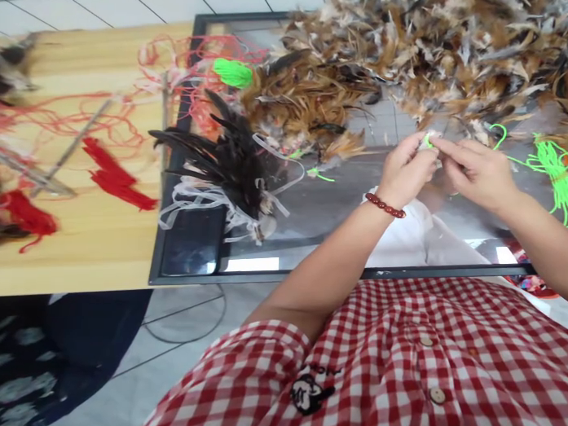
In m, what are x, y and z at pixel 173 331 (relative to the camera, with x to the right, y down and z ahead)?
(-0.437, 0.709, 1.566)

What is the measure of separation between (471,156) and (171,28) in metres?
0.59

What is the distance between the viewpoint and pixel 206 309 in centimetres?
146.6

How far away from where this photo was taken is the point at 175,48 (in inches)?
20.54

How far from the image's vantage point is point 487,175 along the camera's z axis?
212 mm

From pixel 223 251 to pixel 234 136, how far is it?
21.6 cm

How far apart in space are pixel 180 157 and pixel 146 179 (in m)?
0.08

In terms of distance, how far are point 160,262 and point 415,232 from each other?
0.40m

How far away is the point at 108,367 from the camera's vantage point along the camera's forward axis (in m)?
0.91

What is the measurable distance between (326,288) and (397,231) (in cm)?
22.7

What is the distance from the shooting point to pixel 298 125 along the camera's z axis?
35.5 centimetres

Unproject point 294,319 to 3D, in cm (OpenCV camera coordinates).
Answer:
(1.5, 15.1, 31.2)

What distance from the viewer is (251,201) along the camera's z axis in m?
0.40

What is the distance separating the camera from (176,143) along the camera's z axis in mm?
420

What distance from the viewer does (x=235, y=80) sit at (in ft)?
1.42

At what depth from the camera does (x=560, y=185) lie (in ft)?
0.77

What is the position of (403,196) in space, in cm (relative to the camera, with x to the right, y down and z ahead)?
(12.4, -2.2, 26.0)
